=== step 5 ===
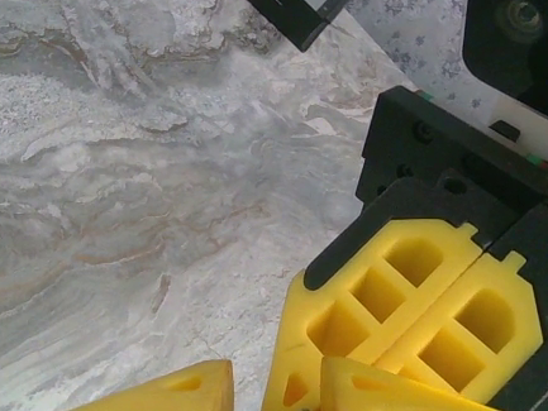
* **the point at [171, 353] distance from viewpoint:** 26 cm.
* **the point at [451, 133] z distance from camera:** 13 cm.
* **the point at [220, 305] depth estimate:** 29 cm.
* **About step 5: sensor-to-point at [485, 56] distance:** 11 cm.
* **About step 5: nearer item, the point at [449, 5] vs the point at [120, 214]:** The point at [120, 214].
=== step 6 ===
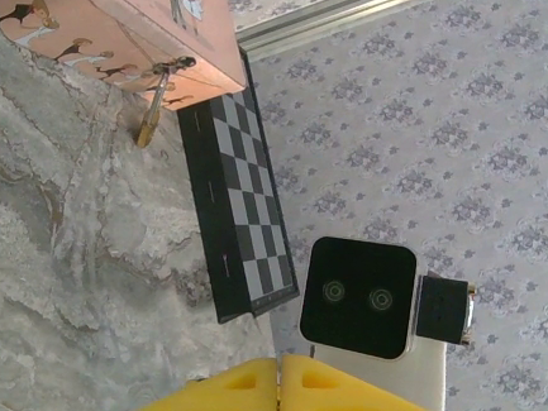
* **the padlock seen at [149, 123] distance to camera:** 44 cm.
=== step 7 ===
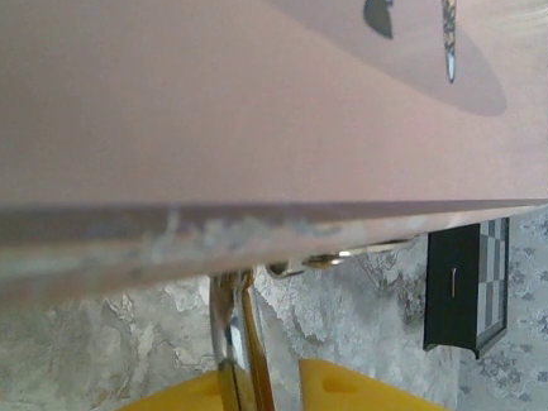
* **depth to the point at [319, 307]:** 24 cm.
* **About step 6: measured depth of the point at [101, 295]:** 36 cm.
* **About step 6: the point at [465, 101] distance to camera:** 72 cm.
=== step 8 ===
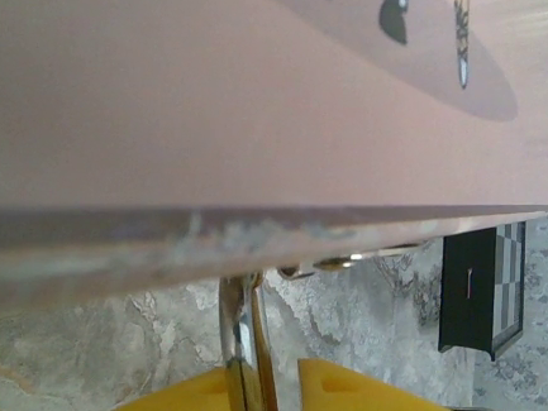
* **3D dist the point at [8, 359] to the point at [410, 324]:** 29 cm.
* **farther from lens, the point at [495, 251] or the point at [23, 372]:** The point at [495, 251].
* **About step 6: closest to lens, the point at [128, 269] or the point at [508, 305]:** The point at [128, 269].
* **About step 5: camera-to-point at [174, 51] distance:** 38 cm.
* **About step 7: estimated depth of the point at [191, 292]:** 16 cm.
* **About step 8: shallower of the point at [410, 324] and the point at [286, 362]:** The point at [286, 362].
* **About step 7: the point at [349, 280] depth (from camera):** 28 cm.
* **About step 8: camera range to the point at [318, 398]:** 7 cm.
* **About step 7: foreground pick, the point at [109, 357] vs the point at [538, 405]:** The point at [109, 357].
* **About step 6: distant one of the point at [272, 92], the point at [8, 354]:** The point at [272, 92].
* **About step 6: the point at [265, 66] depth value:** 84 cm.
